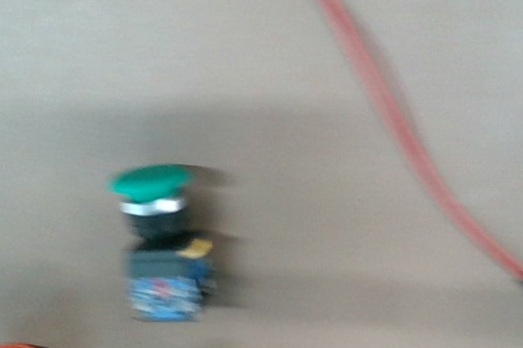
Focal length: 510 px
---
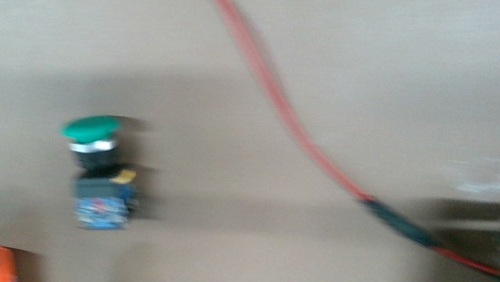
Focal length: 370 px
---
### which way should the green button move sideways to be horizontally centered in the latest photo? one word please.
right

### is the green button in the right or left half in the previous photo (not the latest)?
left

